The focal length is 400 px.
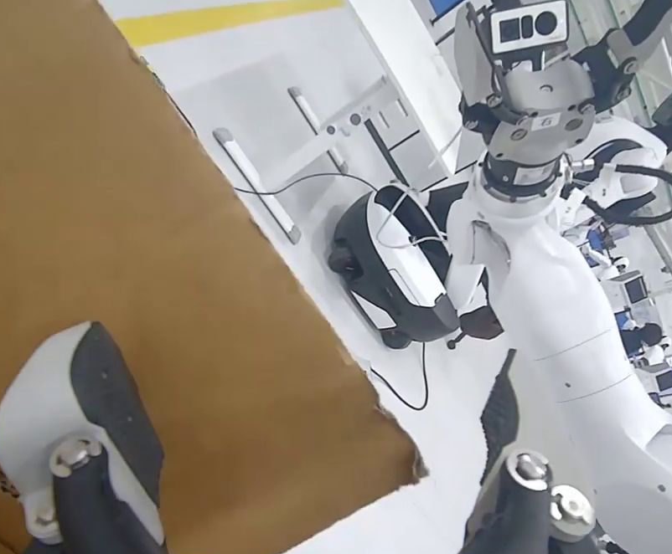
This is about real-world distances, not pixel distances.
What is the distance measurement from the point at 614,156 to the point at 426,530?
60.78 inches

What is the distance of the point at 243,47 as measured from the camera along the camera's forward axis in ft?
6.21

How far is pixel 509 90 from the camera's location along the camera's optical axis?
30.4 cm

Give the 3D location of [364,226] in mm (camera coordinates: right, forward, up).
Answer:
(117, 1687, 202)

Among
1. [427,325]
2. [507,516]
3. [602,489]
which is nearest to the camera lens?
[507,516]

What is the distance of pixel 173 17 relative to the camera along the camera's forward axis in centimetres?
158.5

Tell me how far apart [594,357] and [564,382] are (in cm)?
3.5

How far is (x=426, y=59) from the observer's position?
165.3 cm

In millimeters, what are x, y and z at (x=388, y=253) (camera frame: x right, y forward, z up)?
(215, 1694, 94)

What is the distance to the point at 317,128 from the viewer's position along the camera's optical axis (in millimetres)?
2141

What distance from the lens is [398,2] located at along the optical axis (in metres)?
1.66

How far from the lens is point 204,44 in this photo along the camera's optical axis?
166.6 cm

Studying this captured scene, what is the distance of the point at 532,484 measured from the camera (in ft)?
0.25

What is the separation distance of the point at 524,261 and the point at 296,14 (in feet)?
8.56

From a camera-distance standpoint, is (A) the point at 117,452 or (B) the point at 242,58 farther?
(B) the point at 242,58

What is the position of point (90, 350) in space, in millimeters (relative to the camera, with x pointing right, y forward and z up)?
(-60, 91, -17)

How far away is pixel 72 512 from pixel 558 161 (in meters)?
0.39

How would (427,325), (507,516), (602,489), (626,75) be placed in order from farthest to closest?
(427,325)
(602,489)
(626,75)
(507,516)

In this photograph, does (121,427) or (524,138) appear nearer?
(121,427)

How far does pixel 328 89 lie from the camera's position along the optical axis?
8.052 feet

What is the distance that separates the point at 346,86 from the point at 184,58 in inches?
52.68

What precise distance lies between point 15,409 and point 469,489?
92.13 inches

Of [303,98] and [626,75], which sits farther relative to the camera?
[303,98]
